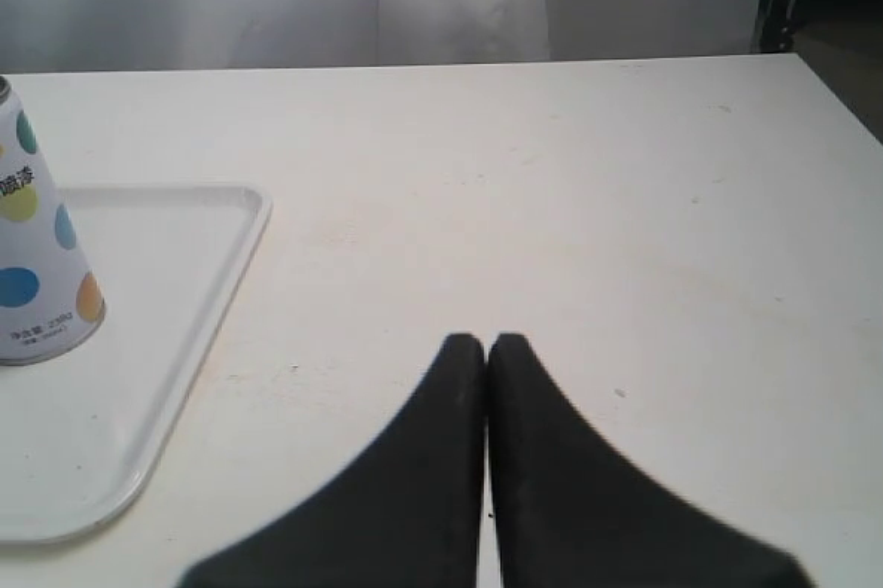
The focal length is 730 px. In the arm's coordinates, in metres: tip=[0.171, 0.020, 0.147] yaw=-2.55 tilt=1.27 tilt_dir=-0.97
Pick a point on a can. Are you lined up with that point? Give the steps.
Can: pixel (51, 299)
Going straight down, the gripper lands: below the picture
Error right in the picture ~ -0.209 m
Error up in the picture ~ 0.190 m
Picture right, in the arm's axes = (cos(yaw), sin(yaw)) = (cos(-2.55), sin(-2.55)) = (-0.830, -0.558)
Picture up, in the arm's axes = (-sin(yaw), cos(yaw)) = (0.558, -0.830)
Move = error right * picture right + error up * picture up = -0.209 * (-0.830, -0.558) + 0.190 * (0.558, -0.830) = (0.279, -0.041) m
Goal = tip + move = (0.171, 0.020) + (0.279, -0.041) = (0.450, -0.021) m
Distance to move = sqrt(0.279**2 + (-0.041)**2) = 0.282 m
Lined up (within 0.02 m)? 0.282 >= 0.02, so no
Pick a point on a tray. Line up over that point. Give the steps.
Tray: pixel (87, 416)
Going straight down, the gripper lands: below the picture
Error right in the picture ~ -0.182 m
Error up in the picture ~ 0.144 m
Picture right, in the arm's axes = (cos(yaw), sin(yaw)) = (cos(-2.55), sin(-2.55)) = (-0.830, -0.558)
Picture up, in the arm's axes = (-sin(yaw), cos(yaw)) = (0.558, -0.830)
Move = error right * picture right + error up * picture up = -0.182 * (-0.830, -0.558) + 0.144 * (0.558, -0.830) = (0.231, -0.018) m
Goal = tip + move = (0.171, 0.020) + (0.231, -0.018) = (0.402, 0.002) m
Distance to move = sqrt(0.231**2 + (-0.018)**2) = 0.232 m
Already lined up (within 0.02 m)? 0.232 >= 0.02, so no
